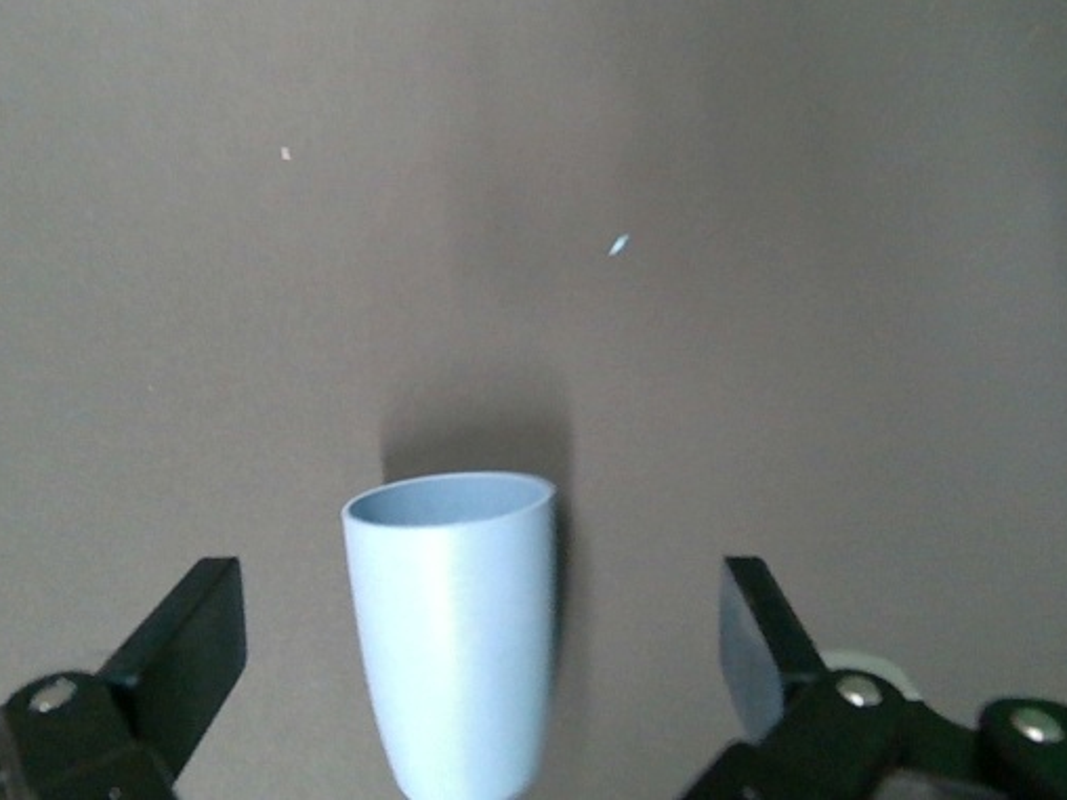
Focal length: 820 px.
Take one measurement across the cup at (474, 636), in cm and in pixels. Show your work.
Actual span ≈ 7.5 cm
Edges: (360, 636), (551, 636)
Span in pixels = 551 − 360 = 191 px
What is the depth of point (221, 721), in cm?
33.4
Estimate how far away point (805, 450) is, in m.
0.361
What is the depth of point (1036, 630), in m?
0.359
